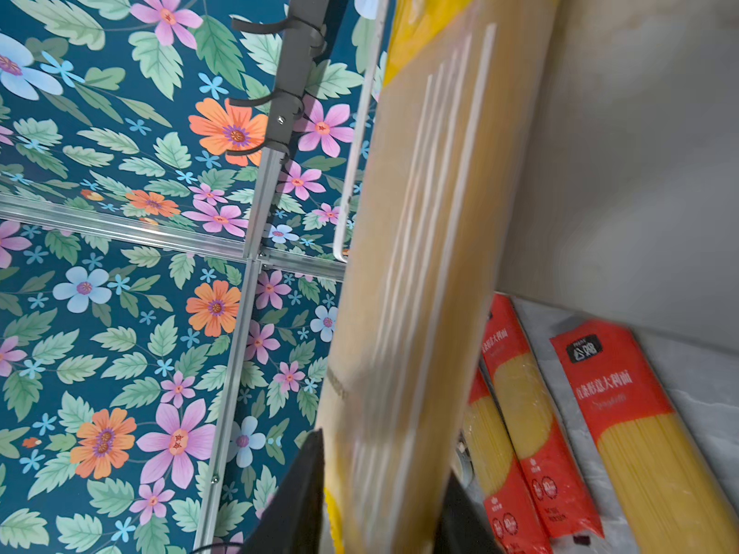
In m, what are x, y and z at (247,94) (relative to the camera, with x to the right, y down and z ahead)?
(-0.149, -0.211, 0.372)

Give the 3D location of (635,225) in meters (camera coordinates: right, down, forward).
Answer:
(0.050, -0.009, 0.058)

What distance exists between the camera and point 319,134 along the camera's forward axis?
1.418ft

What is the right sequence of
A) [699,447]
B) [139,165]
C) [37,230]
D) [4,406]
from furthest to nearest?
[37,230] > [4,406] > [139,165] > [699,447]

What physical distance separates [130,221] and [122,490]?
473mm

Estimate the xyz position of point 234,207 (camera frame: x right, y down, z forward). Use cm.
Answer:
(-25.9, -12.7, 59.0)

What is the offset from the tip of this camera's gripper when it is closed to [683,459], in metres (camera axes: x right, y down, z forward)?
(0.275, 0.101, 0.180)

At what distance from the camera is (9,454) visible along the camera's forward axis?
1.661 ft

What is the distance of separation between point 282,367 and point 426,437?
723 mm

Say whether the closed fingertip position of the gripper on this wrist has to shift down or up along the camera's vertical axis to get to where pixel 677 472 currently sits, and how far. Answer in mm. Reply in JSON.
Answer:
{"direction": "down", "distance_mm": 113}

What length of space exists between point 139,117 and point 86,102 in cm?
5.6

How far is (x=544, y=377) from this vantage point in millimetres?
431

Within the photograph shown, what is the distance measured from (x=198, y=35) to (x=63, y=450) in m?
0.657

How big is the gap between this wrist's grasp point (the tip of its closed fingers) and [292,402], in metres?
0.680

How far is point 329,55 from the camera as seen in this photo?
0.334 meters

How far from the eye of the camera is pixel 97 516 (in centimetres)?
52.9

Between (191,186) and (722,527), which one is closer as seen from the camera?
(722,527)

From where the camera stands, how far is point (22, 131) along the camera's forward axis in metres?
0.421

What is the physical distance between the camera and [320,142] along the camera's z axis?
1.465 ft

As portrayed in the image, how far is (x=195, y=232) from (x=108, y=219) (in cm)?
15.9

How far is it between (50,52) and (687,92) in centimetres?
52.0

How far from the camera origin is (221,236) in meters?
0.699

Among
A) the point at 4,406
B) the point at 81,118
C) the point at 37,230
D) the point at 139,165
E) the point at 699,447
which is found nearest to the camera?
the point at 699,447

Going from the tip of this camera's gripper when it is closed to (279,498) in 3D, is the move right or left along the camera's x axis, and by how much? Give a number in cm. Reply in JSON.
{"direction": "left", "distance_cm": 1.8}

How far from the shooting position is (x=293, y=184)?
1.739ft

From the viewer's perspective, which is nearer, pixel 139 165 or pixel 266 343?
pixel 139 165

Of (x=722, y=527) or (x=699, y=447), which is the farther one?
(x=699, y=447)
